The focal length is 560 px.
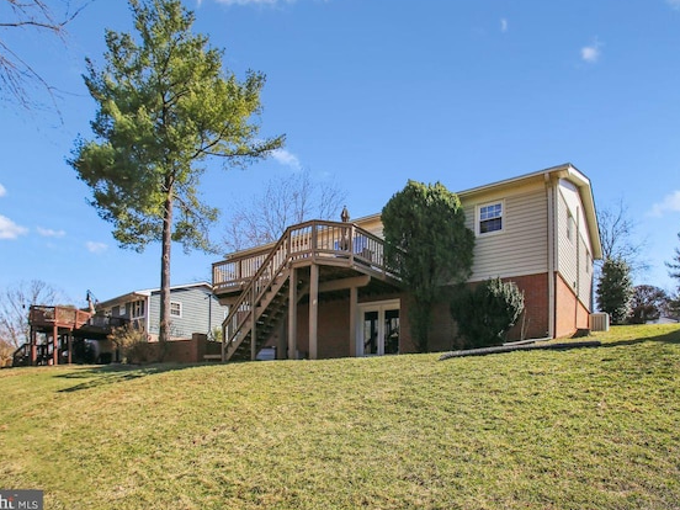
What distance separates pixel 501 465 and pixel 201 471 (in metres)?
3.86

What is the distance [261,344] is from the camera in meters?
17.2

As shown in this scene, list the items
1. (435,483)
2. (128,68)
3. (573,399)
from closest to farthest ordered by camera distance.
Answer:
(435,483) → (573,399) → (128,68)

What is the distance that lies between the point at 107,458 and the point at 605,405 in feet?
23.6

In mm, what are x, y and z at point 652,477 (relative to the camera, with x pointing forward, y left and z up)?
(5423, -3083, -2196)

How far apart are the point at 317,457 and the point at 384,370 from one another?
13.7 feet

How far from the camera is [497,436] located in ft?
22.4

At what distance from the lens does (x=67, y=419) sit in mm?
10850

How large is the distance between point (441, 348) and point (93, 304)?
2191 centimetres

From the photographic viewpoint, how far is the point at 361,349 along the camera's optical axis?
18538 mm

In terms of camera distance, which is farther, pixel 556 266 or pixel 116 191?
pixel 116 191

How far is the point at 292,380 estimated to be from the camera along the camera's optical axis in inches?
444

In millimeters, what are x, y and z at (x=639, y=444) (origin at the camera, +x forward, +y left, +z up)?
(6139, -3352, -2113)

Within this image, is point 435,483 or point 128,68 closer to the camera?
point 435,483

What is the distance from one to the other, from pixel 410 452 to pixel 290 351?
28.8ft

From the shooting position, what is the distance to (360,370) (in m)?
11.4

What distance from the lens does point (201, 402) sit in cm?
1050

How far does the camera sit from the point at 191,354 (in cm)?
1885

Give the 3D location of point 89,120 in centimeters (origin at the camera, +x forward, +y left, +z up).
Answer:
(2224, 992, 534)

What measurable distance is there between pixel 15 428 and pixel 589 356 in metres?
10.9

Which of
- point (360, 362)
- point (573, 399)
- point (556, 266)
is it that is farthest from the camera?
point (556, 266)

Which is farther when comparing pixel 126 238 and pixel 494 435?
pixel 126 238

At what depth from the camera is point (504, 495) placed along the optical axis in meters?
5.46
